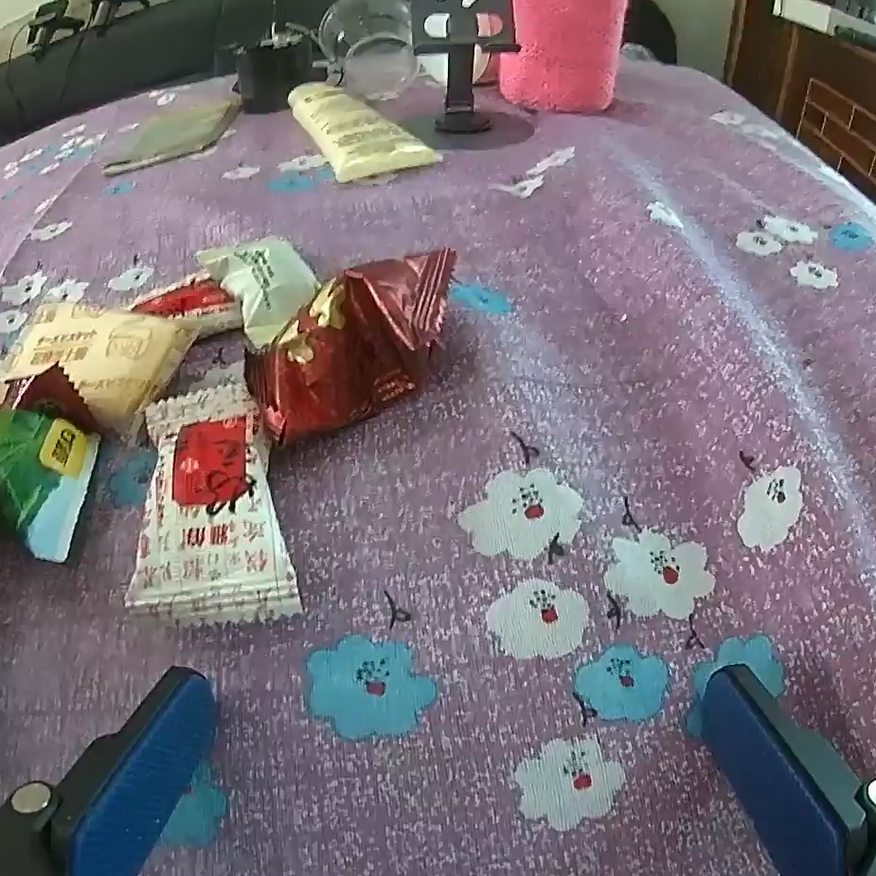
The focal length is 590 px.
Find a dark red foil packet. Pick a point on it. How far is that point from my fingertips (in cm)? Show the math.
Where the fingertips would meet: at (462, 663), depth ≈ 12.9 cm
Dark red foil packet: at (357, 350), depth ≈ 13.3 cm
Forward = object depth - fingertip depth = 13.3 - 12.9 = 0.4 cm
Right of the fingertips ≈ -2.5 cm
Down from the fingertips ≈ -7.2 cm
Total distance = √(forward² + right² + down²) = √(0.4² + (-2.5)² + (-7.2)²) = 7.6 cm
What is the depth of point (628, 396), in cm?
14.7
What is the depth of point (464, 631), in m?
0.114
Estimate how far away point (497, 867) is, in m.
0.087
